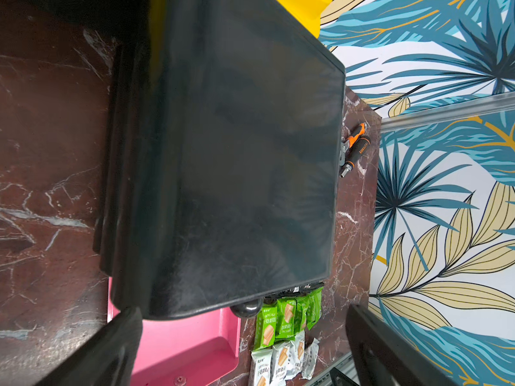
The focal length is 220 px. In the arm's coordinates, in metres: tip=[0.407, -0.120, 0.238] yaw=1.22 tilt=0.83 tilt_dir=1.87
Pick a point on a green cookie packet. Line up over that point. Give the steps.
Green cookie packet: pixel (303, 302)
Where the gripper would land: (201, 287)
Error right in the picture: about 0.335 m
Error up in the picture: about -0.171 m
Picture right, in the arm's axes = (cos(yaw), sin(yaw)) = (cos(1.22), sin(1.22)) = (0.344, 0.939)
Picture up, in the arm's axes = (-sin(yaw), cos(yaw)) = (-0.939, 0.344)
Move = error right * picture right + error up * picture up = 0.335 * (0.344, 0.939) + (-0.171) * (-0.939, 0.344) = (0.276, 0.256) m
Goal = tip + move = (0.407, -0.120) + (0.276, 0.256) = (0.683, 0.136) m
Length of the move = sqrt(0.276^2 + 0.256^2) = 0.376 m
Lined up already (within 0.02 m)? 0.376 >= 0.02, so no
